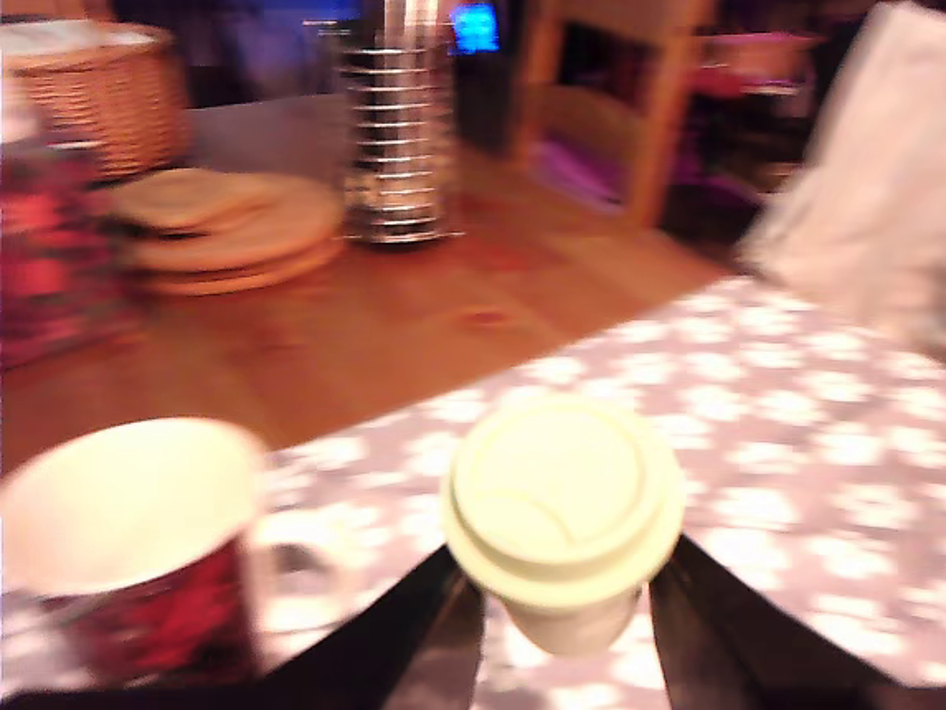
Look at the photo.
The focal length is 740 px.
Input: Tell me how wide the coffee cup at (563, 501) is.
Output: 33 millimetres
